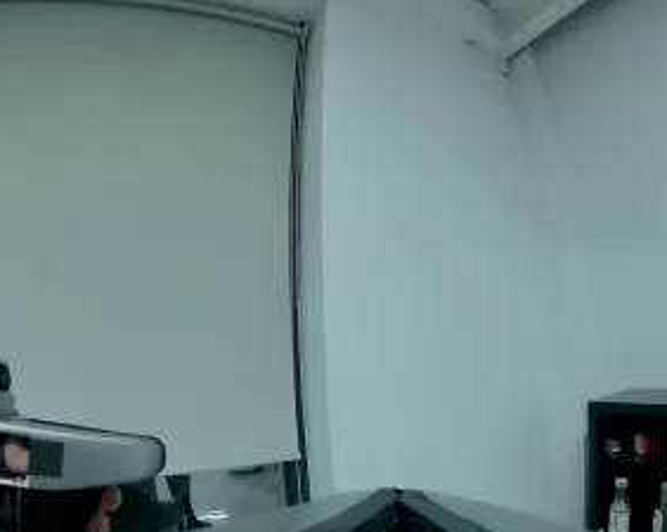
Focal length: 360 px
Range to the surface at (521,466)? 1.115 metres
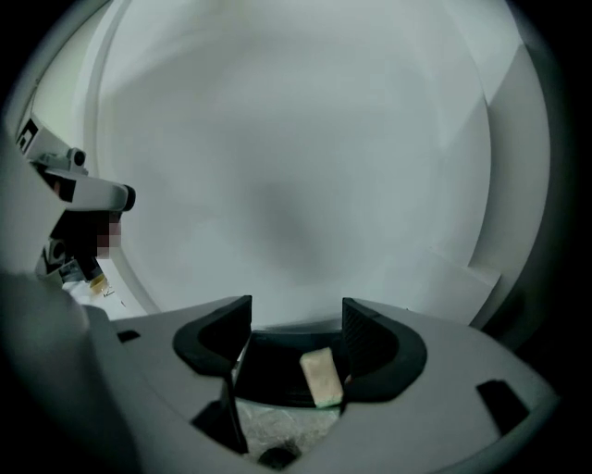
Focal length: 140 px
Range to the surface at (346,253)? 0.305 metres
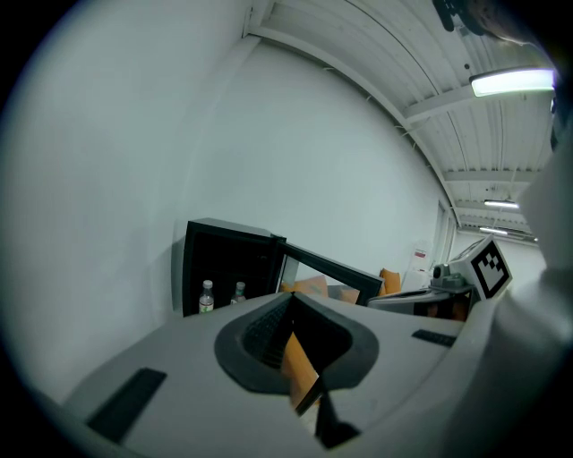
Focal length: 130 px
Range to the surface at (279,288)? 0.521 metres
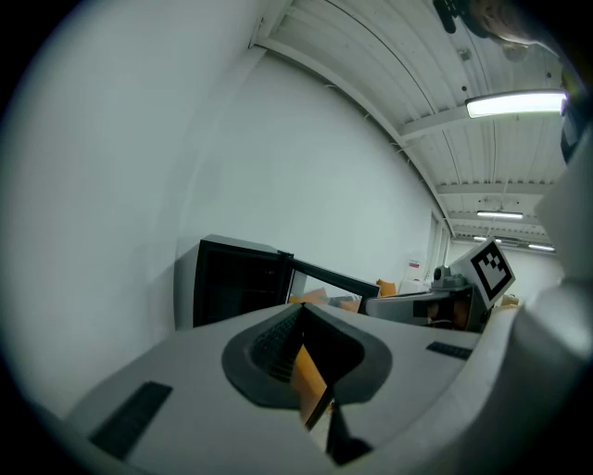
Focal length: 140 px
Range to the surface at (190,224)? 0.699 metres
